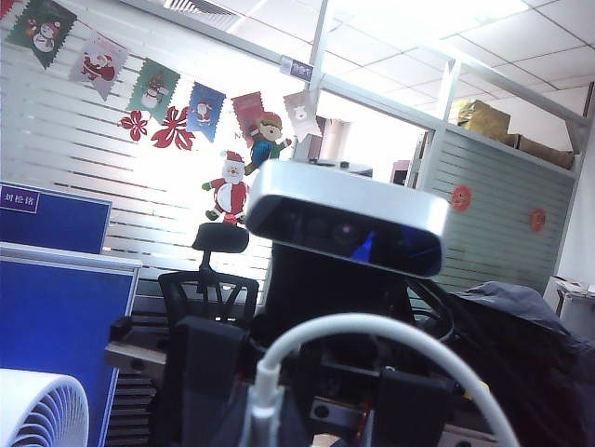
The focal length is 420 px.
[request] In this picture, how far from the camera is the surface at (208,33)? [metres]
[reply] 1.901 metres
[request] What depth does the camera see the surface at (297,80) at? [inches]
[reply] 82.8 inches
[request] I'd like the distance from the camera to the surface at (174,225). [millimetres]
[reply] 1906 millimetres
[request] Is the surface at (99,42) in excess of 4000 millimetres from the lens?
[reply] No
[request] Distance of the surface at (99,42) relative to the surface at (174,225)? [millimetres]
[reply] 803 millimetres
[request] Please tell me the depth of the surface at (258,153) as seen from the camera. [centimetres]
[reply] 204.0 centimetres
